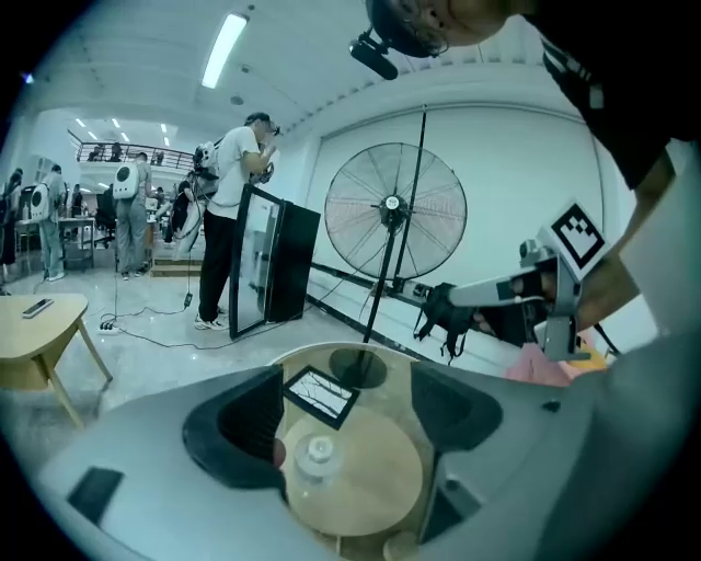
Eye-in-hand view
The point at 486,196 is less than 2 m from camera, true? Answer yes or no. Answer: yes
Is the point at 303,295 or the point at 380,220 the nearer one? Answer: point at 380,220
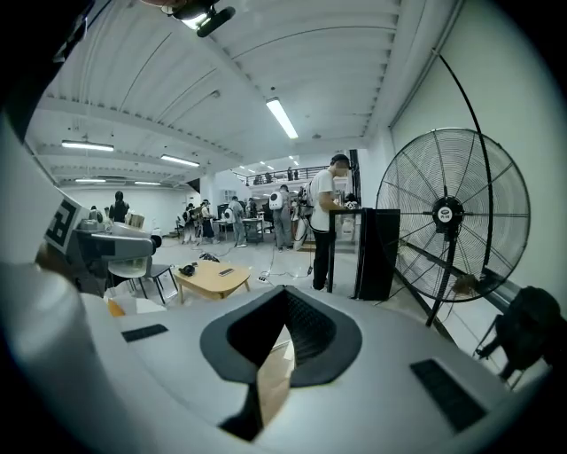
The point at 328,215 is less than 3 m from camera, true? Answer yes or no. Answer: yes
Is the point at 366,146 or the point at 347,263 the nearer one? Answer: point at 347,263
